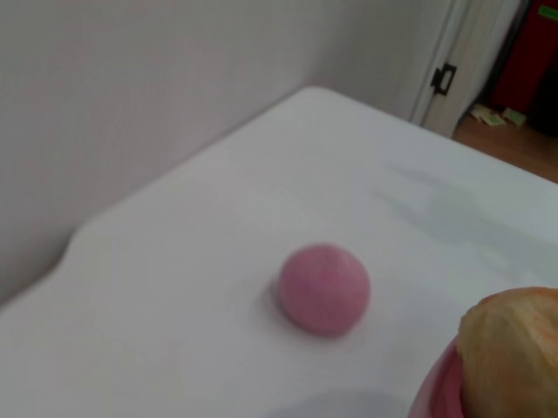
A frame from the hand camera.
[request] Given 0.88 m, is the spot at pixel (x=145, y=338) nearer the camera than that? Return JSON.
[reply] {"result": true}
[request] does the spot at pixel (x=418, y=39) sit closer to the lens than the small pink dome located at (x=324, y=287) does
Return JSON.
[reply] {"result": false}
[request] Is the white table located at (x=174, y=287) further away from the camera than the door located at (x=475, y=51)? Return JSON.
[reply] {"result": false}
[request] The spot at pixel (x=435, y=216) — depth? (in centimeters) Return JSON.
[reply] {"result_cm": 50.2}
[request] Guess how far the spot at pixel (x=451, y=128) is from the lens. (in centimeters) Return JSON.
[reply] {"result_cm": 221.0}
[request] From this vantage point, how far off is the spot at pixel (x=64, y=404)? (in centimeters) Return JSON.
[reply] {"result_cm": 30.9}
